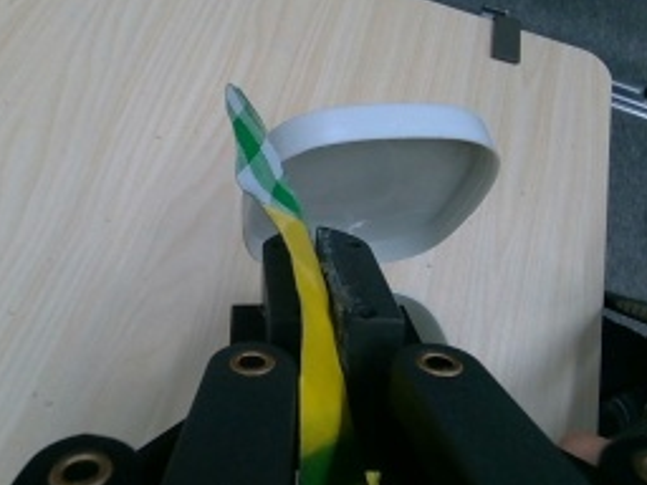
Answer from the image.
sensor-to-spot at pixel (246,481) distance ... 5.3 centimeters.
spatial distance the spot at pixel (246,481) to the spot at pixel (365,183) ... 12.7 centimeters.
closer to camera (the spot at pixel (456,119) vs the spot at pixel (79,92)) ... The spot at pixel (456,119).
